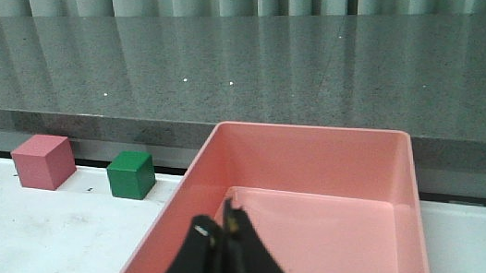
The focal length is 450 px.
<question>Would shoving the pink bin at (329, 198) rightward bring it closer to the middle of the picture? Return JSON.</question>
<answer>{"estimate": "no"}</answer>
<question>Which way, right or left, would the green cube at (132, 176) travel in the picture if someone kicked it straight at the pink cube at (43, 160)? Return JSON.</question>
<answer>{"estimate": "left"}</answer>
<question>The arm sets a ruler down so it separates the green cube at (132, 176) from the pink cube at (43, 160). Which side of the ruler is the green cube at (132, 176) on in the image, right or left? Return JSON.</question>
<answer>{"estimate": "right"}</answer>
<question>In standard image coordinates, is the x value of the pink bin at (329, 198) less than half the image width? Return JSON.</question>
<answer>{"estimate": "no"}</answer>
